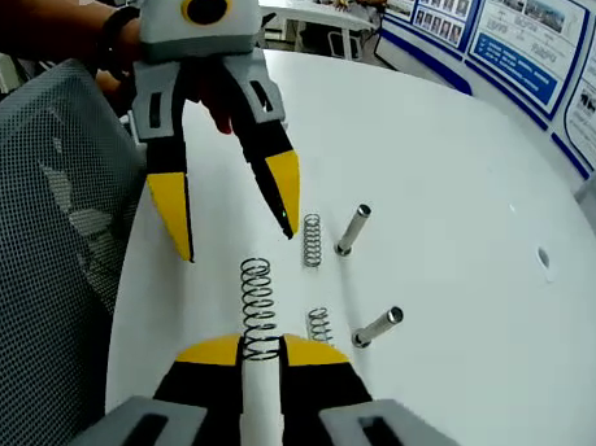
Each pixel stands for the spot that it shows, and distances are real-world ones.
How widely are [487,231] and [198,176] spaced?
39.8 cm

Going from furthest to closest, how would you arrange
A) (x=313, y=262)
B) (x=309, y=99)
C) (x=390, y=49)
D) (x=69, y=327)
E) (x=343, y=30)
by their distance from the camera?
(x=390, y=49) > (x=343, y=30) > (x=309, y=99) > (x=313, y=262) > (x=69, y=327)

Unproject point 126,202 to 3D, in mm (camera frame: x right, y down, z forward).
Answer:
(-188, -20, 258)

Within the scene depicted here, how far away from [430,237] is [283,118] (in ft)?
0.754

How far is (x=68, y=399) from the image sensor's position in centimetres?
11.9

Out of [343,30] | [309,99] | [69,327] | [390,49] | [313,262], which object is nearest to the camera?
[69,327]

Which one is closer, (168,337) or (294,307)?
(168,337)

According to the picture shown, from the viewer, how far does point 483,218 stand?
0.347m

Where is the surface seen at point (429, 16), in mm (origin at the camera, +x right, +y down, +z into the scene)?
(1693, -2417, 2311)

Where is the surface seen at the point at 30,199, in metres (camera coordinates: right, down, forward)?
(-0.206, -0.015, 0.136)

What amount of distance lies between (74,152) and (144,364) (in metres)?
0.201

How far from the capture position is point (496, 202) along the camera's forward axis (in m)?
0.384

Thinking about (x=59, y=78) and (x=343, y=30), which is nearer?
(x=59, y=78)

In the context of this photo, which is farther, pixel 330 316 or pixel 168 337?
pixel 330 316

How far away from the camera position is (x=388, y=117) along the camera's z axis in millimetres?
479

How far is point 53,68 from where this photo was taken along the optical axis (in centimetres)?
14.5

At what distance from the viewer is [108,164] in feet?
0.768

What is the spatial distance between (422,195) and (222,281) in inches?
10.94

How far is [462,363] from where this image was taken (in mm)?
204

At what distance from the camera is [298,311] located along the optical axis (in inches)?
8.45

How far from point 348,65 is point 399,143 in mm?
388

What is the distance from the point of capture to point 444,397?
181 millimetres

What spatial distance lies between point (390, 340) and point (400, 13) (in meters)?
4.211
